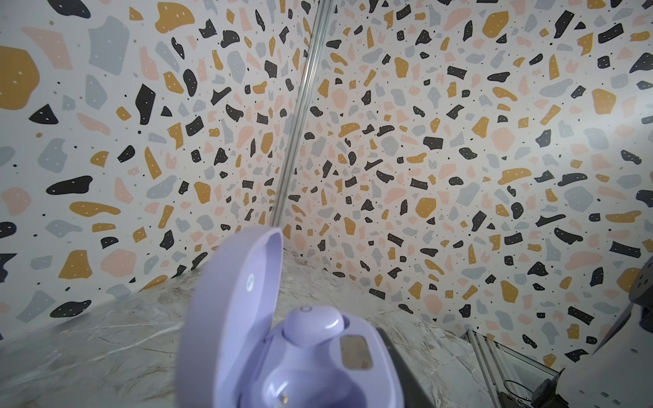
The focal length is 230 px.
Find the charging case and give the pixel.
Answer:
(317, 357)

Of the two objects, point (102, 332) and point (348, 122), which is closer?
point (102, 332)

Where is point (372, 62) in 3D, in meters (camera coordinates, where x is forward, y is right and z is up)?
(0.726, 0.161, 0.454)

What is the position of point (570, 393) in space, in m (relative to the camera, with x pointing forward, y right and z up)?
(0.338, 0.371, -0.246)

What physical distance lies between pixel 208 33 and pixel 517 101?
76.8cm

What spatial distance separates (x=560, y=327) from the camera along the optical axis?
635mm

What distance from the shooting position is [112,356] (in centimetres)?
33.8

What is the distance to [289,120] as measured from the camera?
779mm

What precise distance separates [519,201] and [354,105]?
0.550 m

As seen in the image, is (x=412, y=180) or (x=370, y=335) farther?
(x=412, y=180)

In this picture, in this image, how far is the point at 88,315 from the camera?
1.293 ft

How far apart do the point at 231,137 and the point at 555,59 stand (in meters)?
0.845

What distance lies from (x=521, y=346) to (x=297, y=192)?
836 millimetres

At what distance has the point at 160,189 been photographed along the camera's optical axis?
45.9 centimetres

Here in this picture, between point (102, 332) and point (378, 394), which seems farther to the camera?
point (102, 332)

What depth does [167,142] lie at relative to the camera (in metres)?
0.441

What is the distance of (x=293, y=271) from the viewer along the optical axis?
70.9 centimetres

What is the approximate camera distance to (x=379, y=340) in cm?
7.9
